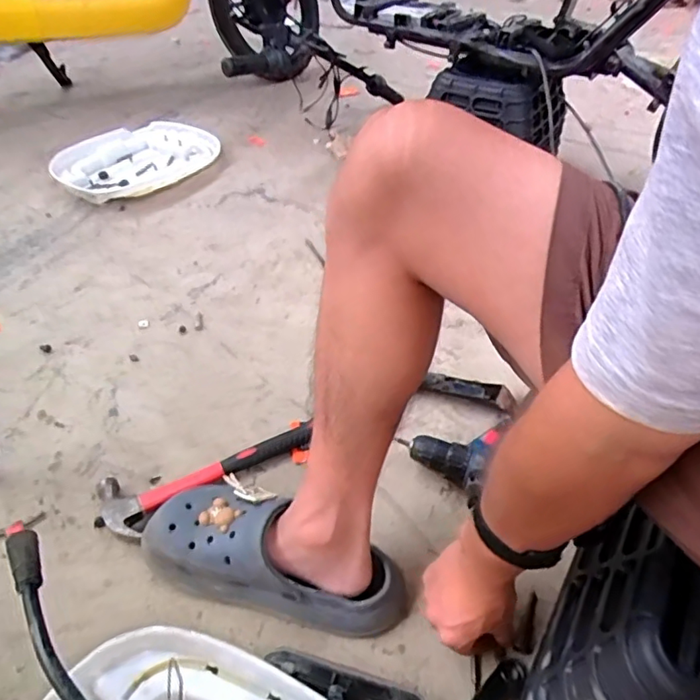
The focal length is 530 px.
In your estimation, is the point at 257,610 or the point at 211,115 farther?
the point at 211,115

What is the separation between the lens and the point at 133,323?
0.84 metres

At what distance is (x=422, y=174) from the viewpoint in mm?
343

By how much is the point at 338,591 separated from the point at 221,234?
2.351 feet

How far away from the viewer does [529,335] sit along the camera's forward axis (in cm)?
35.2

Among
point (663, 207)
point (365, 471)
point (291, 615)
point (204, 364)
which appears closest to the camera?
point (663, 207)

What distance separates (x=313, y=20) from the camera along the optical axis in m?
1.65

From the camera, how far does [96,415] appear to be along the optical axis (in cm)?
72.6

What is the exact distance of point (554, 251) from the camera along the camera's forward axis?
334mm

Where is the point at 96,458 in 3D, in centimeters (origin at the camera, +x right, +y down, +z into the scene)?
(-32.2, 13.9, 67.7)

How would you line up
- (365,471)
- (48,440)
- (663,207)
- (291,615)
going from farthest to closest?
(48,440)
(291,615)
(365,471)
(663,207)

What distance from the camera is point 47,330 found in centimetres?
84.8

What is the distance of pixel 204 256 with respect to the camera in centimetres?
98.6

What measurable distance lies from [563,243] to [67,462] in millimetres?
635

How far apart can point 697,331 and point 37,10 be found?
1.58 meters

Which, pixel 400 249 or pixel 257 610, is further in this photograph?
pixel 257 610

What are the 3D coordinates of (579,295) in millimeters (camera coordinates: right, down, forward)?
(143, -34, 331)

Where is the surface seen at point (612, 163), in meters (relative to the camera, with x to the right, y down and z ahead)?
(0.613, -0.436, 1.240)

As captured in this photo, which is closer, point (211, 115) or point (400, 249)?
point (400, 249)

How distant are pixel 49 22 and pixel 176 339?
1036 mm

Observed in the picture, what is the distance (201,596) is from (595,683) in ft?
1.22

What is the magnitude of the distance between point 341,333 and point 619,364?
22.7 cm

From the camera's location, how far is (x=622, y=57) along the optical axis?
0.93m
